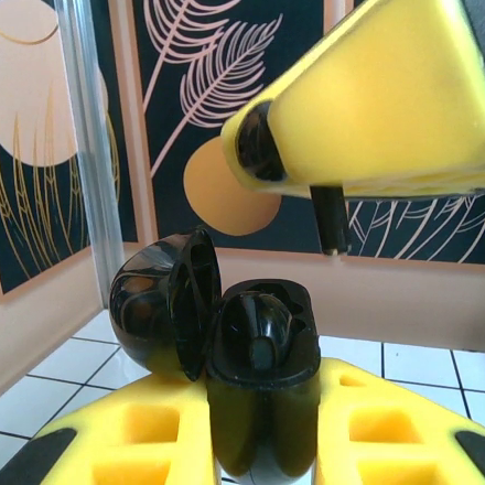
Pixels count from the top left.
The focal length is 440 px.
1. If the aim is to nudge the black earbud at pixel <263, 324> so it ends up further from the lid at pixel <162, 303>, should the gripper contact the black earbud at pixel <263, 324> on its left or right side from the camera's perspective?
left
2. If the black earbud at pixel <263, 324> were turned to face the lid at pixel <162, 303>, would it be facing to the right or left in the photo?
left
